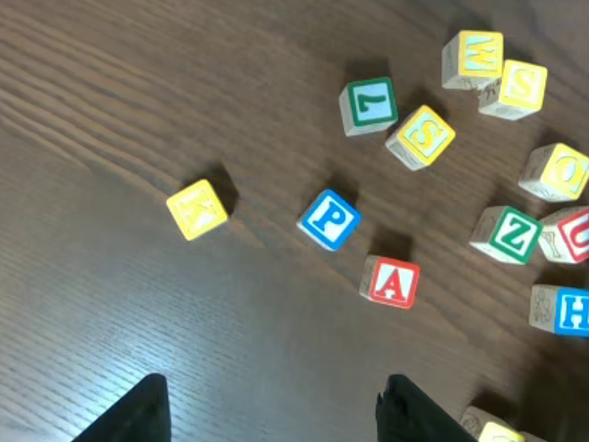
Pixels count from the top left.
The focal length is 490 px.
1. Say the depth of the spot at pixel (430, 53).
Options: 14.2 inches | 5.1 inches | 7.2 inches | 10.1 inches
14.2 inches
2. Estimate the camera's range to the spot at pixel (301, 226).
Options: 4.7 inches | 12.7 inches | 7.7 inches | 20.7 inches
12.7 inches
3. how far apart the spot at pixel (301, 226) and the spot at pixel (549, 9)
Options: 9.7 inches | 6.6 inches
9.7 inches
